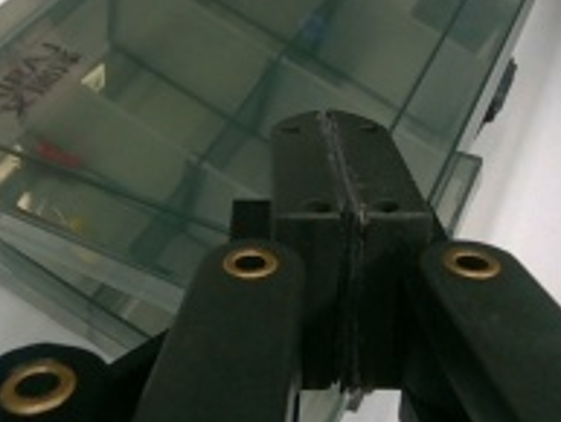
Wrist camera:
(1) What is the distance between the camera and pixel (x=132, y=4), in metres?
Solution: Approx. 0.228 metres.
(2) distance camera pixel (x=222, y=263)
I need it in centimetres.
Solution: Approx. 7.8 centimetres.
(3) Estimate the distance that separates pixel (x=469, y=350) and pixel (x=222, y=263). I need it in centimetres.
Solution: Approx. 3.1 centimetres.
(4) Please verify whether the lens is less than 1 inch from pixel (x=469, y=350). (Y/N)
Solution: N.
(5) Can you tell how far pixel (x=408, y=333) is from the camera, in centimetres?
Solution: Approx. 8.4 centimetres.
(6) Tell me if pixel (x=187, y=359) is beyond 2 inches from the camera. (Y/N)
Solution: Y.
